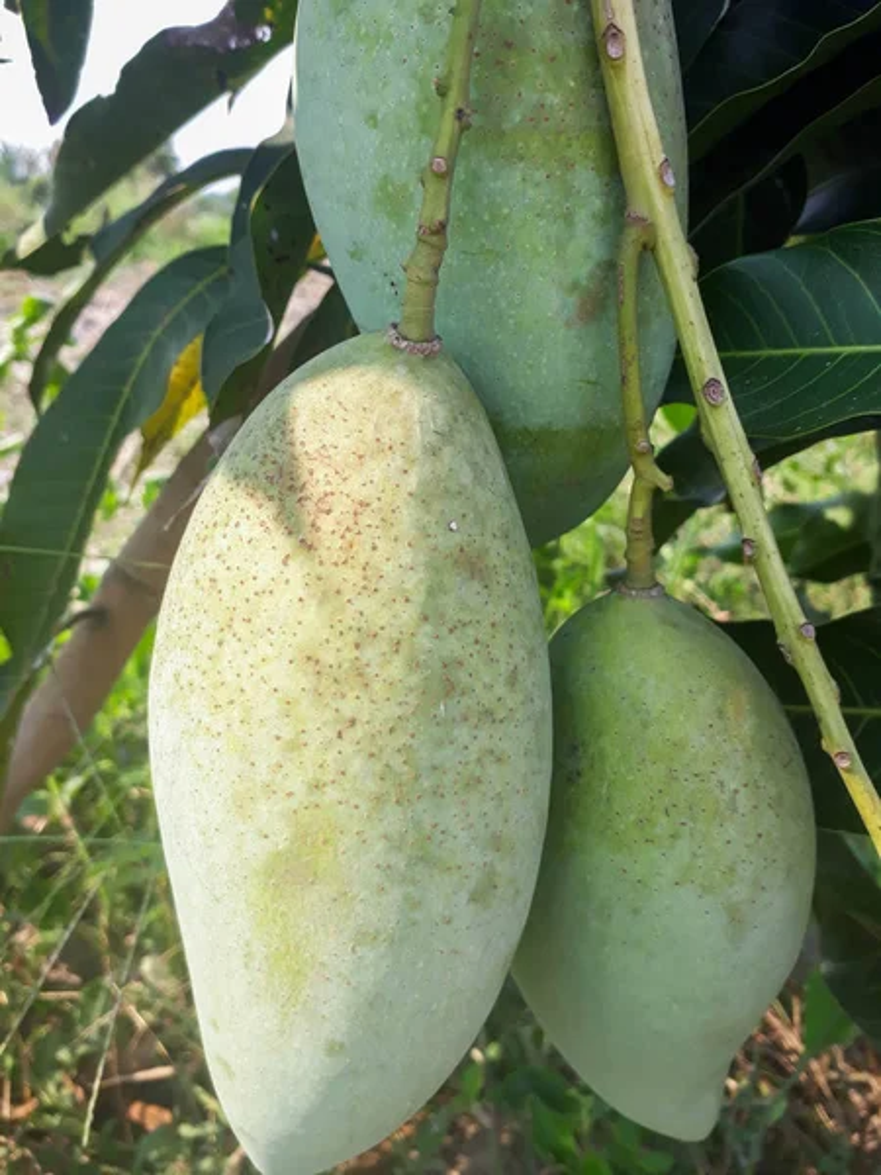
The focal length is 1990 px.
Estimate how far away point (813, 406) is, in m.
0.482
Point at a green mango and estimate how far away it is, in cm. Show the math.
Pixel: (666, 860)
Opposite edges: (662, 1130), (666, 598)
Size in pixels = sqrt((666 - 662)^2 + (1130 - 598)^2) = 532 px
Actual size ≈ 11.8 cm
Distance from the camera = focal length * actual size / size in pixels = 1990 * 11.8 / 532 = 44.1 cm
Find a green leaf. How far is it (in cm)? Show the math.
Pixel: (257, 269)
Opposite edges: (222, 414), (292, 124)
Size in pixels = sqrt((292 - 222)^2 + (414 - 124)^2) = 298 px
Actual size ≈ 8.4 cm
Distance from the camera = focal length * actual size / size in pixels = 1990 * 8.4 / 298 = 56.1 cm
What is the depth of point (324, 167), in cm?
44.8
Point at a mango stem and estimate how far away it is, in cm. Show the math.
Pixel: (635, 408)
Opposite edges: (631, 212), (643, 588)
Size in pixels = sqrt((643 - 631)^2 + (588 - 212)^2) = 376 px
Actual size ≈ 8.2 cm
Distance from the camera = focal length * actual size / size in pixels = 1990 * 8.2 / 376 = 43.4 cm
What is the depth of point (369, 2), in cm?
43.5
